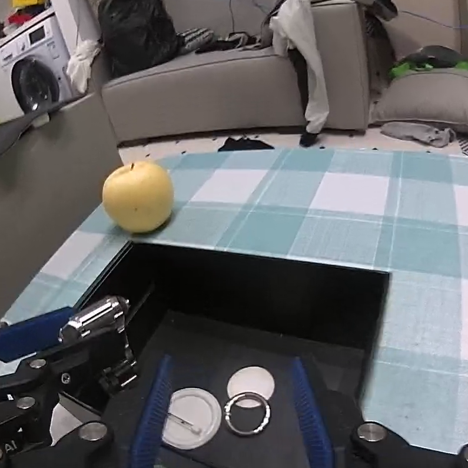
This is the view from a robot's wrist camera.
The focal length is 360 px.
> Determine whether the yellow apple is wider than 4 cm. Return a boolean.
true
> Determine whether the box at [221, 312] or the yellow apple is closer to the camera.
the box
